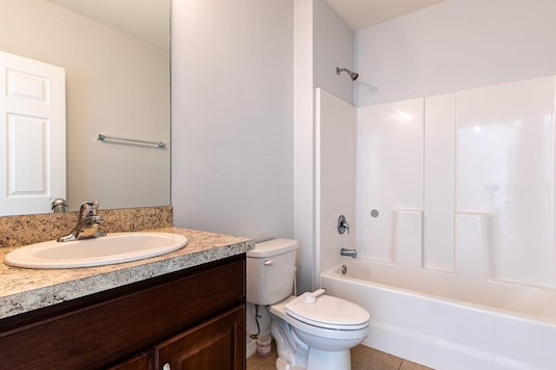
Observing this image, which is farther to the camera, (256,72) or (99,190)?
(256,72)

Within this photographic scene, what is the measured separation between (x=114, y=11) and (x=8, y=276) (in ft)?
3.68

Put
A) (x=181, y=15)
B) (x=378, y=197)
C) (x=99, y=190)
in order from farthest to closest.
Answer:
(x=378, y=197), (x=181, y=15), (x=99, y=190)

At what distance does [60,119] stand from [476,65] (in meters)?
2.64

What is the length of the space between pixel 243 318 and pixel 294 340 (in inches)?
32.0

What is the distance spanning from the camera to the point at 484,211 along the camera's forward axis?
2114mm

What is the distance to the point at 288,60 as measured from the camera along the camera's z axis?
2.16m

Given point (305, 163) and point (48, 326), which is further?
point (305, 163)

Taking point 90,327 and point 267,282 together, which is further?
point 267,282

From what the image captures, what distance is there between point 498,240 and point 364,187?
1049 mm

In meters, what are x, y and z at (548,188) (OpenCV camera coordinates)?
(1.80, 0.02, 1.92)

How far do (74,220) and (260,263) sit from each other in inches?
36.0

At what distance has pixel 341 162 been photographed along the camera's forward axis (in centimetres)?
244

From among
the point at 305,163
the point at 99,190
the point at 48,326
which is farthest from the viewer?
the point at 305,163

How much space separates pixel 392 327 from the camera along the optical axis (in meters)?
1.88

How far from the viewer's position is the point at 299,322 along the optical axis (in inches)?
59.2

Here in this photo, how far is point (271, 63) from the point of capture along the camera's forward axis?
2013 millimetres

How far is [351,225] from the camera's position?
8.49 feet

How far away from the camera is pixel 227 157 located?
168 cm

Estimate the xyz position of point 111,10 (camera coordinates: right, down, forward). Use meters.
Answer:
(-0.70, -0.73, 1.24)

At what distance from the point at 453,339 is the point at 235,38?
2198 mm

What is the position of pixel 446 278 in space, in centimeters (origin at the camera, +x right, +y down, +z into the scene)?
(130, 72, 222)

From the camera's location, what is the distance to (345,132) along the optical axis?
2.52m
